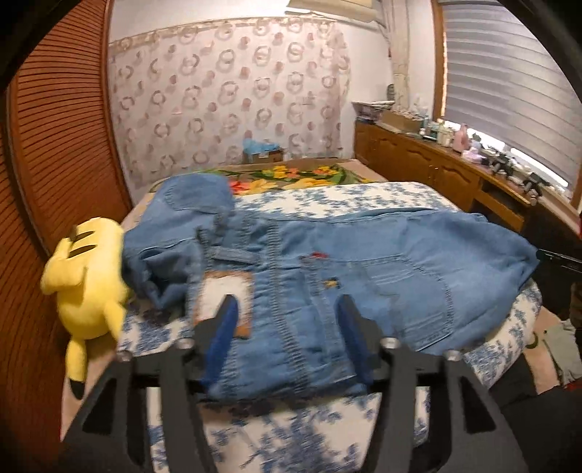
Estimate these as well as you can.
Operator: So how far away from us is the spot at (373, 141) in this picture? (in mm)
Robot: Its depth is about 1915 millimetres.
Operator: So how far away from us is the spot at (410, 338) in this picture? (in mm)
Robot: Its depth is about 174 millimetres.
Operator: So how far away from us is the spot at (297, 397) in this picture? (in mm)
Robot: Its depth is about 162 millimetres.
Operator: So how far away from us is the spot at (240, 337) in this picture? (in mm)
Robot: Its depth is about 175 millimetres.
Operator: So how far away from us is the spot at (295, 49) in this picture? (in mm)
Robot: Its depth is about 1494 millimetres.
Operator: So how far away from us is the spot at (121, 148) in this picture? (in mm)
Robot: Its depth is about 1534 millimetres.
